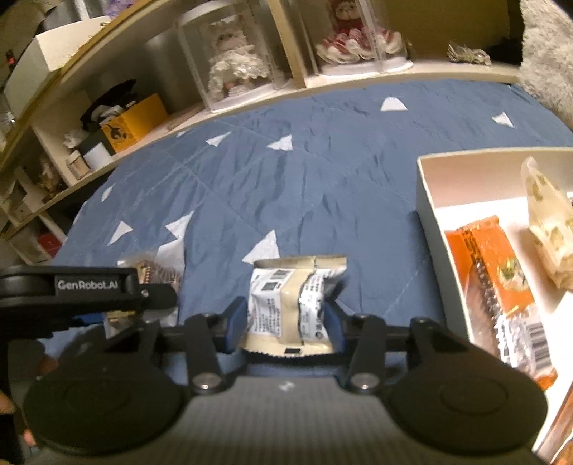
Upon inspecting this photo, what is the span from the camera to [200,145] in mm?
357

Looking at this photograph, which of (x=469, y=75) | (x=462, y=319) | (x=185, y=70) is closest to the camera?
(x=462, y=319)

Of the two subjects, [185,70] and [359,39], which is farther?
[185,70]

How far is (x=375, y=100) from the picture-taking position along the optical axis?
1.047 ft

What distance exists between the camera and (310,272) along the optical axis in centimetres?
13.6

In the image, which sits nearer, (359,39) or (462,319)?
(462,319)

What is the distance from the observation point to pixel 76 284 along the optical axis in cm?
9.5

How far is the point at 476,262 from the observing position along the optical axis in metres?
0.13

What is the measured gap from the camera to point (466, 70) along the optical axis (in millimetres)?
323

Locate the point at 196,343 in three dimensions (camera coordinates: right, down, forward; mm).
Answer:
(-27, 31, 74)

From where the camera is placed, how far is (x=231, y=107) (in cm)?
44.1

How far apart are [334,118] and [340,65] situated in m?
0.19

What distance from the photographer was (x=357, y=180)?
0.23m

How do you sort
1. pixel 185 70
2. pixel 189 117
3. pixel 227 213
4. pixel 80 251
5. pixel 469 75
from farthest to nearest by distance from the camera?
1. pixel 185 70
2. pixel 189 117
3. pixel 469 75
4. pixel 80 251
5. pixel 227 213

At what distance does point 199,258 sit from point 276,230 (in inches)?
2.80

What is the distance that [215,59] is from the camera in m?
0.40

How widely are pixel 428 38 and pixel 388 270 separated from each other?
65.0 centimetres

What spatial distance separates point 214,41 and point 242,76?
0.329ft

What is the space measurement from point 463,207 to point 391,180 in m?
0.07

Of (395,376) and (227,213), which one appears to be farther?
(227,213)

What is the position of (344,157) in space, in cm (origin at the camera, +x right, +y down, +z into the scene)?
(5.9, -8.6, 25.6)

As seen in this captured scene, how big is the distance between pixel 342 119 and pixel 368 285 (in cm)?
23.0

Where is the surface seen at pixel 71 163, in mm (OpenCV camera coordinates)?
(-616, -227, 549)
